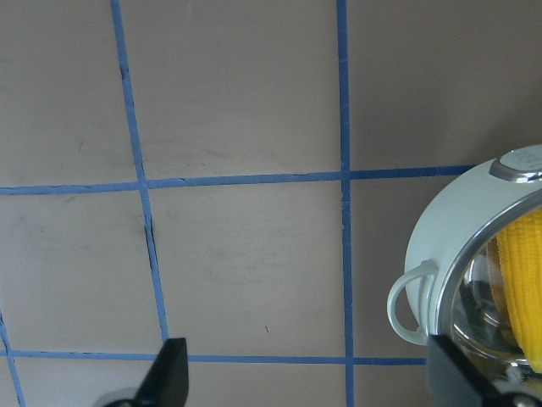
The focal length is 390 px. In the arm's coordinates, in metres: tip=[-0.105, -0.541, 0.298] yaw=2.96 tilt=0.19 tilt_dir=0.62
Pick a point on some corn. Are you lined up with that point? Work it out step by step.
Corn: pixel (520, 239)
Going straight down, the gripper lands at: (318, 193)
Gap right in the image ≈ 0.178 m
Gap up in the image ≈ -0.019 m
Image right, in the arm's axes = (cos(yaw), sin(yaw)) = (cos(2.96), sin(2.96)) = (-0.984, 0.181)
Image up, in the arm's axes = (-sin(yaw), cos(yaw)) = (-0.181, -0.984)
Move = gap right · image right + gap up · image up = 0.178 · (-0.984, 0.181) + (-0.019) · (-0.181, -0.984) = (-0.172, 0.051) m
New position = tip + move = (-0.105, -0.541) + (-0.172, 0.051) = (-0.277, -0.490) m
Distance to move = √((-0.172)² + 0.051²) = 0.179 m
Lined up (within 0.02 m)? 0.179 ≥ 0.02, so no
